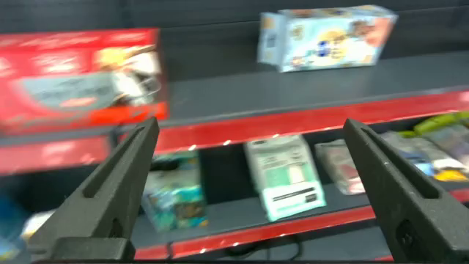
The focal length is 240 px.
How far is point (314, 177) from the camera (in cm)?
73.3
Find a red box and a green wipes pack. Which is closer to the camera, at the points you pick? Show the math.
Red box: pixel (82, 78), depth ≈ 32.4 cm
Green wipes pack: pixel (283, 173), depth ≈ 72.1 cm
Depths: 32.4 < 72.1
Closer to the camera: red box
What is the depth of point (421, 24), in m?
0.69
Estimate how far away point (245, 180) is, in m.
0.81
